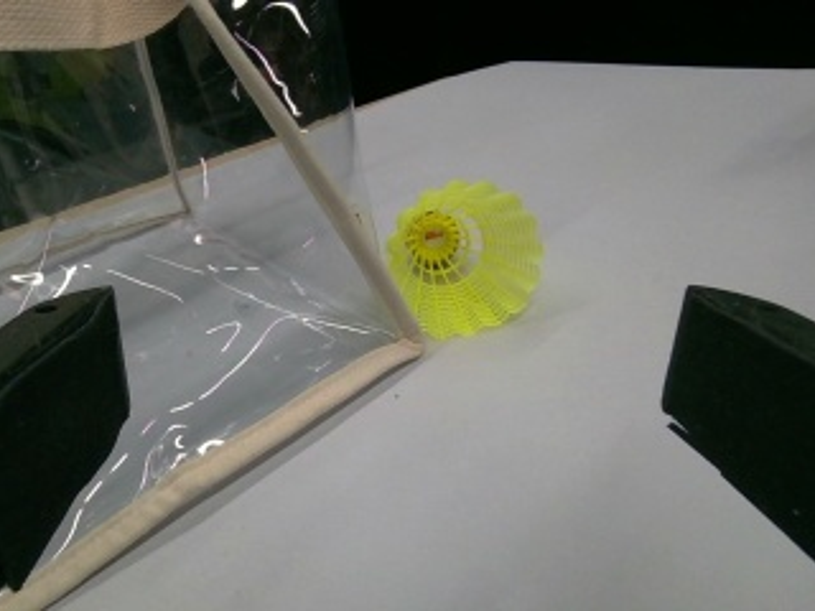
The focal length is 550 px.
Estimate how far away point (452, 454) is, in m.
0.178
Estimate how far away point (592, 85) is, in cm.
54.5
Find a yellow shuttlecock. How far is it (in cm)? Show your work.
Position in the image: (469, 286)
Edges: (435, 190), (501, 322)
Span in pixels = √((501 − 435)² + (322 − 190)²) = 148 px
True span ≈ 6.3 cm
Depth = focal length × true span ÷ span in pixels = 550 × 6.3 ÷ 148 = 23.4 cm
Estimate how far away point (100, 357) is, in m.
0.080
